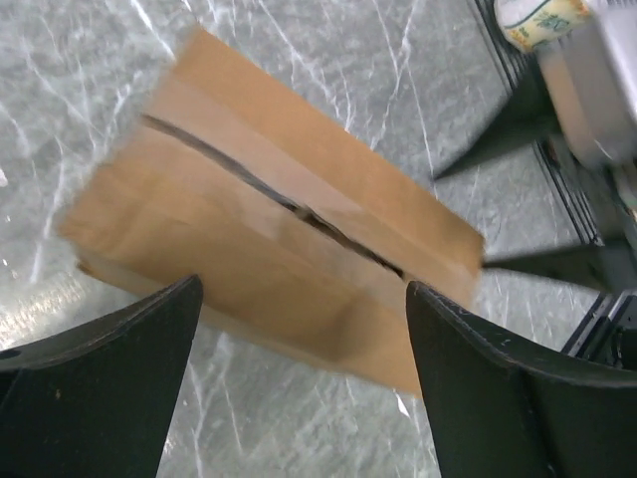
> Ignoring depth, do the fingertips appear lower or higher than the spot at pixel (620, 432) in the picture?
higher
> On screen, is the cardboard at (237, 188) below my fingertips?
no
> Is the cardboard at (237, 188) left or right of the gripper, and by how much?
left by 1.1 inches
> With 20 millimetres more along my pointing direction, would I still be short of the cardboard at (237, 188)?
yes
